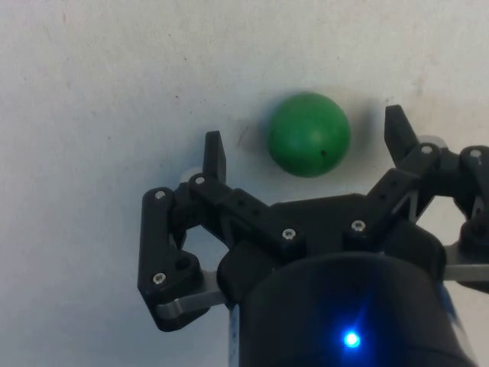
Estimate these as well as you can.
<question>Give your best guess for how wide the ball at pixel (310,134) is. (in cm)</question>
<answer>4.1 cm</answer>
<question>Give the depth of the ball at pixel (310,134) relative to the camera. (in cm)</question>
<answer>21.8 cm</answer>
